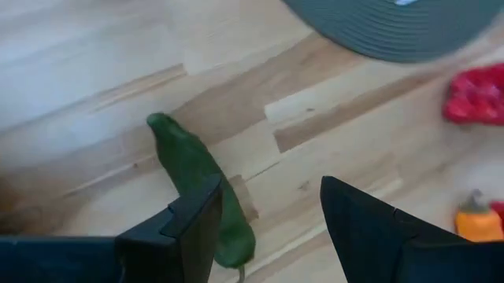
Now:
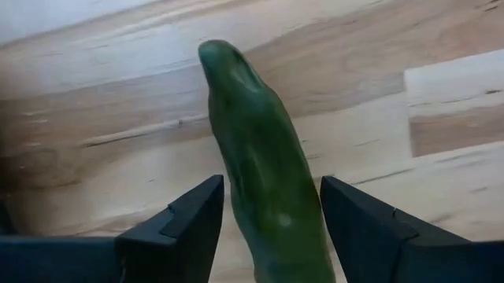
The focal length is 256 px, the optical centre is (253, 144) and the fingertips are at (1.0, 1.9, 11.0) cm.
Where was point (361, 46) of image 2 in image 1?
[237, 97]
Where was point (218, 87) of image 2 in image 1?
[159, 139]
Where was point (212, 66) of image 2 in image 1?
[156, 128]
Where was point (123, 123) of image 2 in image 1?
[91, 173]
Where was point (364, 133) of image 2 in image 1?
[250, 145]
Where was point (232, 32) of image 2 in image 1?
[159, 102]
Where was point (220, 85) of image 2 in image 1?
[160, 138]
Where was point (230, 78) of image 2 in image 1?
[168, 133]
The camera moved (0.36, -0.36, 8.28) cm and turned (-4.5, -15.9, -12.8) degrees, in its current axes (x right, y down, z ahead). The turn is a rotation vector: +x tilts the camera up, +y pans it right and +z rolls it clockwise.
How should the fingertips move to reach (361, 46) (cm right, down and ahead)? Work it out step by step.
Match in image 1: (237, 97)
Lens distortion: small
With the camera's turn undone = (237, 97) rotated by (4.5, 15.9, 12.8) degrees = (323, 80)
Disparity in x = 323 - 361 = -38 px
Pixels from centre = 323 - 253 = 70 px
Depth = (focal length * move right - pixels from centre * move ahead) / disparity = (256 * 0.36 - 70 * 8.28) / (-38) = (92.16 - 579.6) / (-38) = -487.44 / (-38) = 12.8 cm
Right of the camera = (x - centre x) * depth / focal length = (361 - 253) * 12.8 / 256 = 5.4 cm
Down from the camera = (y - centre y) * depth / focal length = (46 - 144) * 12.8 / 256 = -4.9 cm
Offset = (right, down, depth) - fingertips = (5.4, -4.9, 12.8) - (1.0, 1.9, 11.0) = (4.4, -6.8, 1.8) cm
Would the fingertips close on that exact spot? no
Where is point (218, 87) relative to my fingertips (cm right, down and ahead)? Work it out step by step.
Match in image 1: (159, 139)
Lens distortion: small
With the camera's turn undone = (159, 139) rotated by (4.5, 15.9, 12.8) degrees = (238, 108)
Disparity in y = 108 - 87 = 21 px
Pixels from centre = 108 - 144 = -36 px
Depth = (focal length * move down - pixels from centre * move ahead) / disparity = (256 * (-0.36) - (-36) * 8.28) / 21 = (-92.16 - (-298.08)) / 21 = 205.92 / 21 = 9.8 cm
Right of the camera = (x - centre x) * depth / focal length = (218 - 253) * 9.8 / 256 = -1.3 cm
Down from the camera = (y - centre y) * depth / focal length = (87 - 144) * 9.8 / 256 = -2.2 cm
Offset = (right, down, depth) - fingertips = (-1.3, -2.2, 9.8) - (1.0, 1.9, 11.0) = (-2.3, -4.1, -1.2) cm
Would the fingertips close on that exact spot? no
